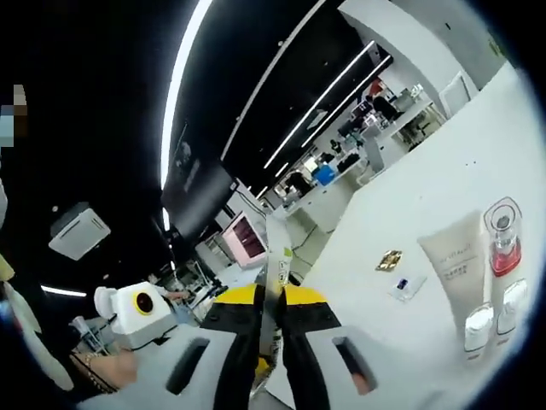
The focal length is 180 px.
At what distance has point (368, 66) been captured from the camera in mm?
3765

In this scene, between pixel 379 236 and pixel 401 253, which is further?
pixel 379 236

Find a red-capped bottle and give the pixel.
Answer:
[502, 242]

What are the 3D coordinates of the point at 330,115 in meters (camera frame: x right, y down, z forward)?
(1.954, -2.916, 5.107)

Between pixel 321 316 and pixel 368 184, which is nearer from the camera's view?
pixel 321 316

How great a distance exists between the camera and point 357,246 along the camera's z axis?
22.09 inches

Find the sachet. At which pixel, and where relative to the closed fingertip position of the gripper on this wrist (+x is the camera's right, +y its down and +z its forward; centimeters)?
(389, 260), offset (28.3, 7.9, 23.3)

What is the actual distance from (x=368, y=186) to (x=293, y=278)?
0.71 metres

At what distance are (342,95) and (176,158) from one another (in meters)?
5.93

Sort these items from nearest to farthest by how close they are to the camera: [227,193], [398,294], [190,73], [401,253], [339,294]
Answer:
[398,294], [401,253], [339,294], [227,193], [190,73]

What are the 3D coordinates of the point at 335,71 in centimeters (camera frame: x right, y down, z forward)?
(163.6, -336.0, 337.2)

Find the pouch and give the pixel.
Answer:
(275,256)

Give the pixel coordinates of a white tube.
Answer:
(453, 267)

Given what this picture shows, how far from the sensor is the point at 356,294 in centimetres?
36.1

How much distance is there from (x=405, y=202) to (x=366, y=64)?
594.4 cm

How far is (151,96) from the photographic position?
1.46 m

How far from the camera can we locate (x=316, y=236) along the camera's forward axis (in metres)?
3.60

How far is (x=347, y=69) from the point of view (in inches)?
132.51

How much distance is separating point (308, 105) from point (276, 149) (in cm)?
159.2

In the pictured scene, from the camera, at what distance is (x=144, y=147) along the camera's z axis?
1.97 metres

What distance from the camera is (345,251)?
603mm
